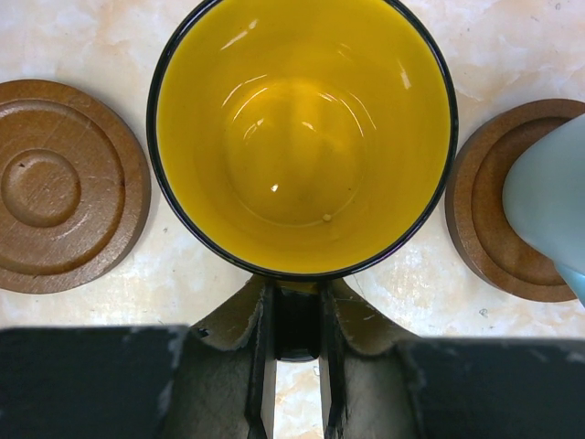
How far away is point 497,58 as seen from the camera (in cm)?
19.6

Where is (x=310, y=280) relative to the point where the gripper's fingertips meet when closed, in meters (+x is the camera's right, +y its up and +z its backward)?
(0.003, 0.001, 0.041)

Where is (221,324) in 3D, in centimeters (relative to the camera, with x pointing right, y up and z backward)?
(-1.7, -2.4, -8.1)

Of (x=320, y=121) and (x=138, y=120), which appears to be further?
(x=138, y=120)

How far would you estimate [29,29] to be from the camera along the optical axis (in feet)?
0.614

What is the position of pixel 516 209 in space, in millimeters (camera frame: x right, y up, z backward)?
(110, 5, -177)

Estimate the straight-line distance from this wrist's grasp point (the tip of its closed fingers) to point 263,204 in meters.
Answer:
0.030

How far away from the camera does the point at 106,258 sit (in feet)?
0.603

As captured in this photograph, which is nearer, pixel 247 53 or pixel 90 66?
pixel 247 53

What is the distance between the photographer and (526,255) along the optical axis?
0.192 metres

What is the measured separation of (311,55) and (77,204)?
5.60 inches

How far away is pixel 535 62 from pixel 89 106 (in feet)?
0.789

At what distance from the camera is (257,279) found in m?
0.116

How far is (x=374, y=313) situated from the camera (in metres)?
0.087

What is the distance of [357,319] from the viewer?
8.4 centimetres

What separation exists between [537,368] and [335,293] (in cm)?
7.2

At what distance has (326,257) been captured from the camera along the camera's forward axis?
0.118 metres

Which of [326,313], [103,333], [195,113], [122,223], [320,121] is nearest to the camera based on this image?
[103,333]

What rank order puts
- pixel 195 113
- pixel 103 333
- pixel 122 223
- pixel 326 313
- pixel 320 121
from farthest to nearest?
pixel 122 223 → pixel 320 121 → pixel 195 113 → pixel 326 313 → pixel 103 333

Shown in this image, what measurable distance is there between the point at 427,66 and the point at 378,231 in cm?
5.2

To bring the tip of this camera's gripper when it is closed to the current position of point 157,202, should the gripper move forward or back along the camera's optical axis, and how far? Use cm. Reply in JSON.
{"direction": "forward", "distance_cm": 4.4}

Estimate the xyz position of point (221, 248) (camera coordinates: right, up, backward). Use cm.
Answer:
(-2.2, -0.8, -10.3)

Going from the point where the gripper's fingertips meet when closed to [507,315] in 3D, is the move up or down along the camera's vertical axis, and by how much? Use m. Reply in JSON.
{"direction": "down", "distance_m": 0.035}

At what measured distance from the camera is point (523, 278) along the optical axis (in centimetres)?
19.2

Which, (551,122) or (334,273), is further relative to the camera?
(551,122)

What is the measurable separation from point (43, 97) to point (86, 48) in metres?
0.035

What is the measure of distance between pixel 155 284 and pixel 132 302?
16mm
